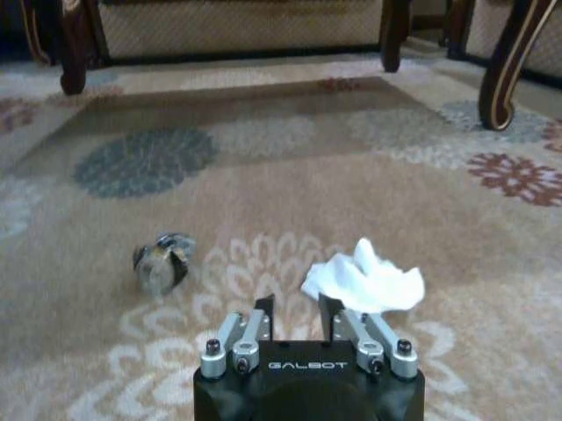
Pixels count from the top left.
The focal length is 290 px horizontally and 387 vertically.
Q1. Could you tell me how far apart point 33,47 and point 227,111 really are (cm)? A rough figure will do.
A1. Approx. 146 centimetres.

Q2. Of point 386,77 and point 447,105, which sits deeper in the scene?
A2. Point 386,77.

Q3. Tell me the distance from the viewpoint to point 171,21. In cm, please. A rough figure will do.
A3. Approx. 159 centimetres.

Q4. Compare the depth of point 476,177 and point 385,38; which is closer to the camera?
A4. Point 476,177.

Q5. For point 33,47 and point 227,111, which is farther from the camera?
A5. Point 33,47.

Q6. Give me the direct distance from point 447,105 to point 385,38. In cm, please. A rough figure will do.
A6. Approx. 54 centimetres.

